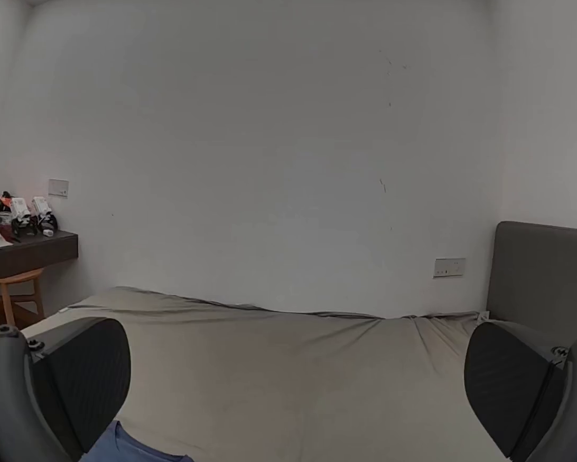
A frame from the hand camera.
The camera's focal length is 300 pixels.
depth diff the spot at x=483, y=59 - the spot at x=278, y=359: 0.21 m
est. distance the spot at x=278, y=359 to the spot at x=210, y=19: 1.62 m
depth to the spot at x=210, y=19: 1.28 m
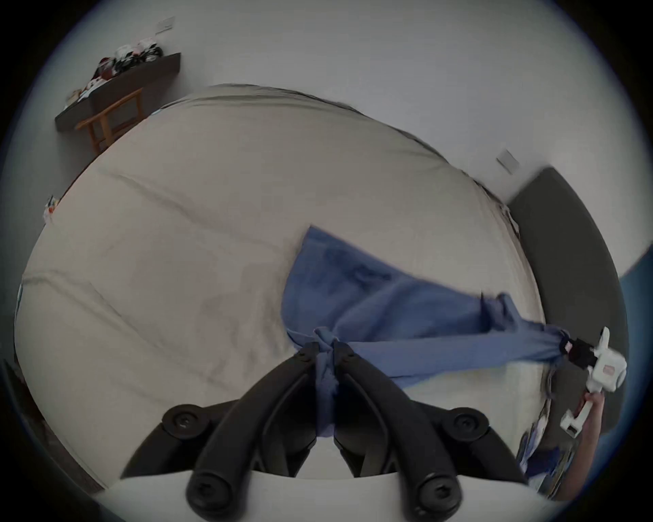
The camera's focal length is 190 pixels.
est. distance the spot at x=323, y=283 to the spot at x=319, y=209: 0.16 m
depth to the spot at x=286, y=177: 0.38 m
